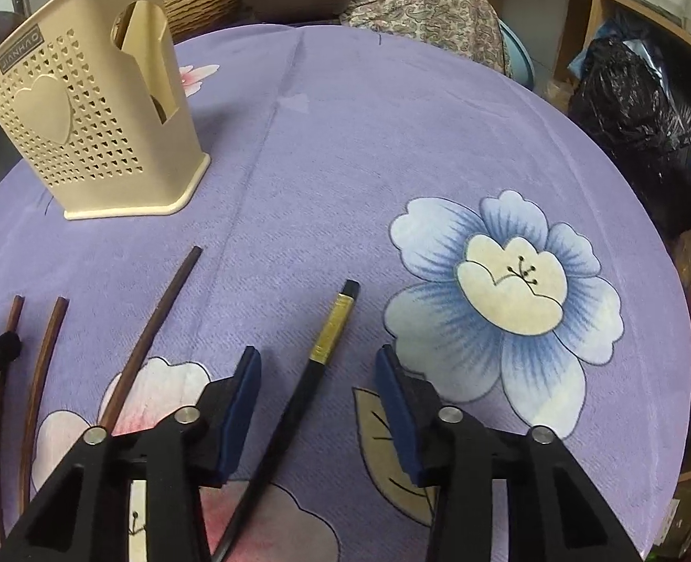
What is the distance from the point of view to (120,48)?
0.315ft

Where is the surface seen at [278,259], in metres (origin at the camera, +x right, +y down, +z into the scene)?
(-0.033, -0.011, 0.159)

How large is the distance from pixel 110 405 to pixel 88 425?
0.021m

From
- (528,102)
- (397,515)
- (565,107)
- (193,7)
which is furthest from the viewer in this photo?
(565,107)

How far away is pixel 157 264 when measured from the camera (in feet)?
0.520

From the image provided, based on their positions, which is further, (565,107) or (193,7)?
(565,107)

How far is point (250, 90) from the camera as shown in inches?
10.68

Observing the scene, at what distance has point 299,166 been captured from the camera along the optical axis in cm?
19.8

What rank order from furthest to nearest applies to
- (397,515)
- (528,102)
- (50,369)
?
(528,102)
(50,369)
(397,515)

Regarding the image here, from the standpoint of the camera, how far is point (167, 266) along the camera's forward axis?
158mm

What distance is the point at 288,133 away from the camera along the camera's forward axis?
8.68 inches

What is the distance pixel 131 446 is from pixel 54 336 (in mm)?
140

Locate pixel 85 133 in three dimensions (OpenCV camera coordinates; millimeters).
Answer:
(-145, -83, 123)

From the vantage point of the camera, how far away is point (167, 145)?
156mm

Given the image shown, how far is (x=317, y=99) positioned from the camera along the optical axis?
249 millimetres

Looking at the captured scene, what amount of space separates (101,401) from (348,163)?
0.198m

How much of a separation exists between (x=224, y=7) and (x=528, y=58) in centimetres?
83.3

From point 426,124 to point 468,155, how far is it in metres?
0.045

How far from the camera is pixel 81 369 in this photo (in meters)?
0.123

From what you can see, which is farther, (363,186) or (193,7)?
(193,7)

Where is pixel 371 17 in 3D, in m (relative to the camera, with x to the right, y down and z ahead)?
(0.069, -0.546, 0.506)

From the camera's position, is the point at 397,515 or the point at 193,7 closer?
the point at 397,515

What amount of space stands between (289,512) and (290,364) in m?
0.061
